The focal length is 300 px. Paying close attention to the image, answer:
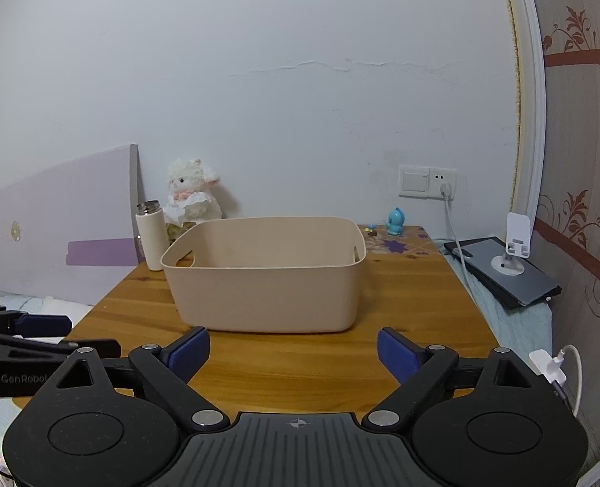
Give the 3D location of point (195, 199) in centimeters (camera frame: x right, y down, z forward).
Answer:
(-27.0, -11.6, 73.2)

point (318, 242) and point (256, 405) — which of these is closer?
point (256, 405)

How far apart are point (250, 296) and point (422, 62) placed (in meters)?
0.739

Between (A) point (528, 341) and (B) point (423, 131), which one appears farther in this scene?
(B) point (423, 131)

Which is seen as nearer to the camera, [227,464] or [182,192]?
[227,464]

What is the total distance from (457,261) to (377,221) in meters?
0.258

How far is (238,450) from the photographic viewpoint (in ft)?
0.147

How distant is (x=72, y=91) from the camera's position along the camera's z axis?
728mm

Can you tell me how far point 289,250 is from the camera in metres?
0.568

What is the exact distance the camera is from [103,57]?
0.681 metres

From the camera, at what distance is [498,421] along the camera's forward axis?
1.80 inches

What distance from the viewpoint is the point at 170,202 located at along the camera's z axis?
2.460 feet

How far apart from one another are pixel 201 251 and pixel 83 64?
0.872 metres

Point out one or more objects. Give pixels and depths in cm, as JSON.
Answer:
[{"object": "plush lamb", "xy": [193, 191], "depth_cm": 74.7}, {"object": "phone stand", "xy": [506, 269], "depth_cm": 62.0}, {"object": "wooden table", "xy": [411, 293], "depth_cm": 50.8}, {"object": "beige plastic bin", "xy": [265, 284], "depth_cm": 37.3}, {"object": "white thermos", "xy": [151, 237], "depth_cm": 59.5}]

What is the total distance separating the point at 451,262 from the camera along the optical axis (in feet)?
2.309

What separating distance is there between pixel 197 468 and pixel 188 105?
892mm

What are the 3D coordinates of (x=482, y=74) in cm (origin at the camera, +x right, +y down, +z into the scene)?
(51.7, -49.3, 63.1)

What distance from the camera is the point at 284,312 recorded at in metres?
0.393
